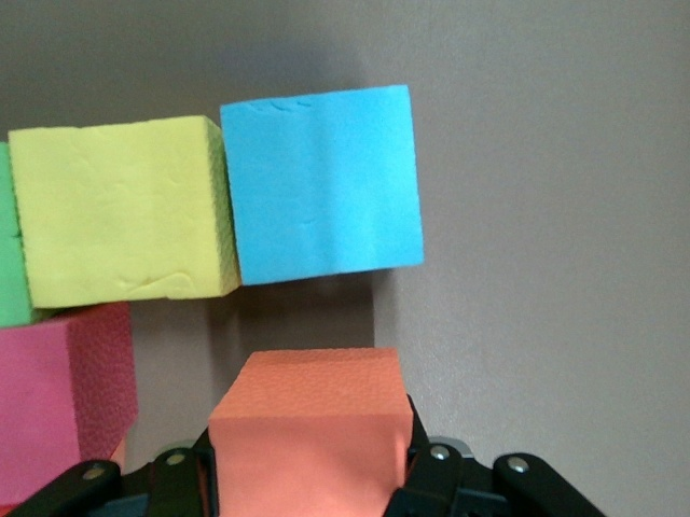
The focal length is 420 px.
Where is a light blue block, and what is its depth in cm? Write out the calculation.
Position in the image: (322, 183)
Endpoints: (231, 195), (416, 172)
Span in the image = √((416 − 231)² + (195 − 172)²) = 186 px
Real span ≈ 6.1 cm
Depth = focal length × real span / span in the image = 420 × 6.1 / 186 = 13.8 cm
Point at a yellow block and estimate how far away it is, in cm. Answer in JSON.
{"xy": [122, 210], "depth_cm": 13.4}
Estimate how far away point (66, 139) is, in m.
0.133
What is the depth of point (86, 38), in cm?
18.6
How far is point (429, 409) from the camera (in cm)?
20.3
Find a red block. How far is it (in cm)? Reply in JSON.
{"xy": [65, 377], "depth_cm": 13.8}
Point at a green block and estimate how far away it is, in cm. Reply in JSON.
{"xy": [13, 242], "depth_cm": 13.3}
